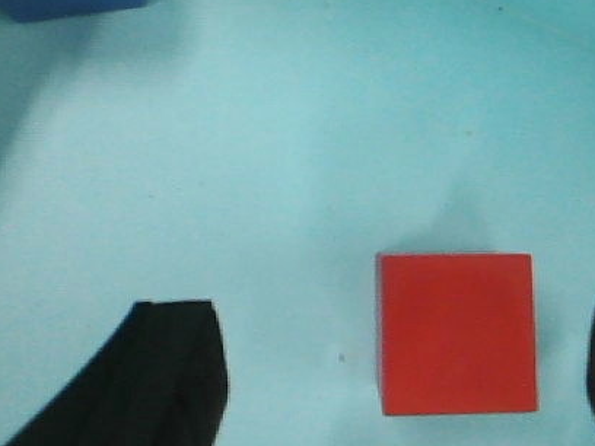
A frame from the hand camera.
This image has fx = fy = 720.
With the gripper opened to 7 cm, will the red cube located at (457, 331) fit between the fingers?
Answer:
yes
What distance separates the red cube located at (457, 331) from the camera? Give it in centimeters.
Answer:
16.9 cm.
